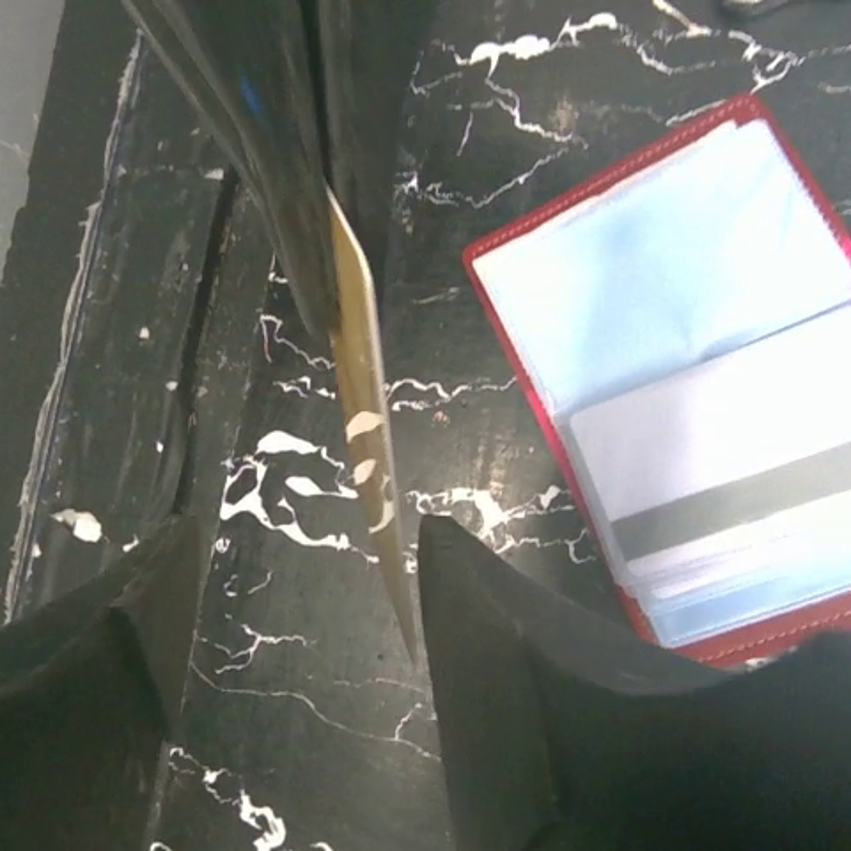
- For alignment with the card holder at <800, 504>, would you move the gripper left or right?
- right
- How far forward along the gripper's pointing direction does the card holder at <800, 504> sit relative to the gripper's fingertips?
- approx. 1.6 in
